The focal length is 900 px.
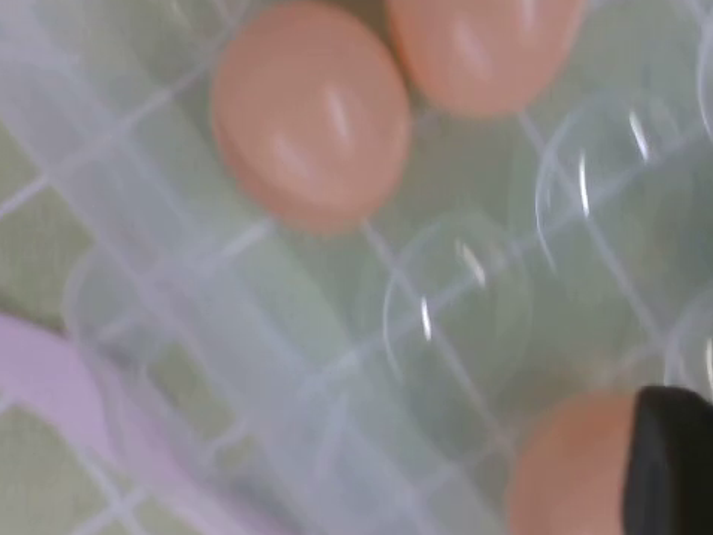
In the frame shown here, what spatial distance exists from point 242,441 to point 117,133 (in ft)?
0.298

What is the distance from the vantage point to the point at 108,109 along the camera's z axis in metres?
0.241

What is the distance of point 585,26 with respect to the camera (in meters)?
0.222

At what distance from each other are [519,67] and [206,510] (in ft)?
0.500

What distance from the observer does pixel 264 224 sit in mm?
240

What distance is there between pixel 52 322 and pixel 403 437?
0.101 metres

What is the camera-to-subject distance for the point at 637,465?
111mm

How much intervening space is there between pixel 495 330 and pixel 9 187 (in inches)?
5.36

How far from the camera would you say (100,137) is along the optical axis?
9.68 inches

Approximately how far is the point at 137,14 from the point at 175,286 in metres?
0.072

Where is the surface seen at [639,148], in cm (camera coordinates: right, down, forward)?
(7.1, -3.0, 22.4)

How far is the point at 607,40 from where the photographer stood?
22.1 cm

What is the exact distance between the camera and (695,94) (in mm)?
220

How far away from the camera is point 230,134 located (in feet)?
0.646

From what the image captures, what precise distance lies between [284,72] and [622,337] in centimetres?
11.1

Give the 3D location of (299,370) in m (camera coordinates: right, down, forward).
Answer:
(-0.016, 0.029, 0.252)

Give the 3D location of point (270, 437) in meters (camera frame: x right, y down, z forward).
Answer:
(-0.024, 0.048, 0.256)

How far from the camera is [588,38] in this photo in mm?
222
